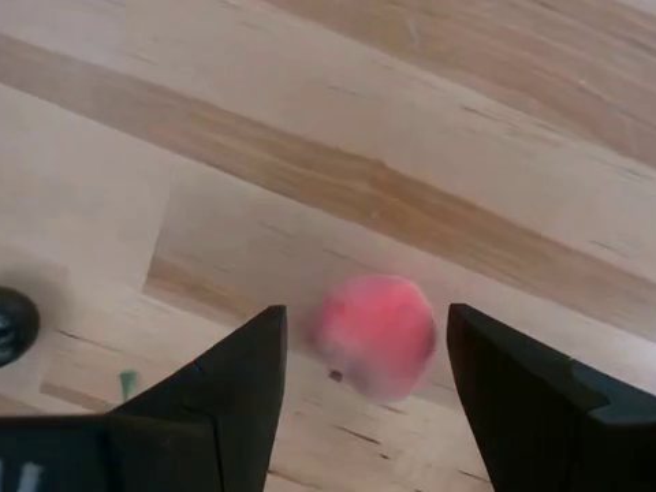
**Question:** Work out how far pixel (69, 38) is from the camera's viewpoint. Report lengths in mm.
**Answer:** approx. 117 mm

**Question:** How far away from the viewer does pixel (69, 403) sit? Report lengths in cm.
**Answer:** approx. 14.6 cm

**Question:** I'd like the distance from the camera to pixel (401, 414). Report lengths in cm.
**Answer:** approx. 14.3 cm

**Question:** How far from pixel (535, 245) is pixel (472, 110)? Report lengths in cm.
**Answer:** approx. 4.3 cm

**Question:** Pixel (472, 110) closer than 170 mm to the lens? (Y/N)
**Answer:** Y

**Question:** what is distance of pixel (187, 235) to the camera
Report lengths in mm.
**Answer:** approx. 130 mm

